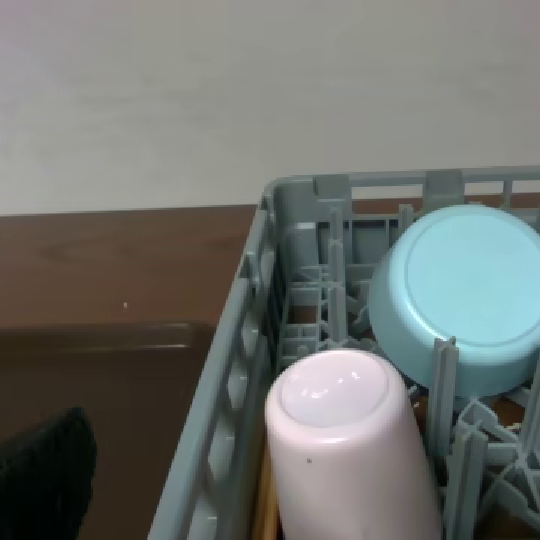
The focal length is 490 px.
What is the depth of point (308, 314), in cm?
39.5
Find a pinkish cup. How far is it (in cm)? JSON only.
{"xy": [341, 437], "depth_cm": 17.2}
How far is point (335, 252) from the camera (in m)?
0.409
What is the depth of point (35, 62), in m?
0.546
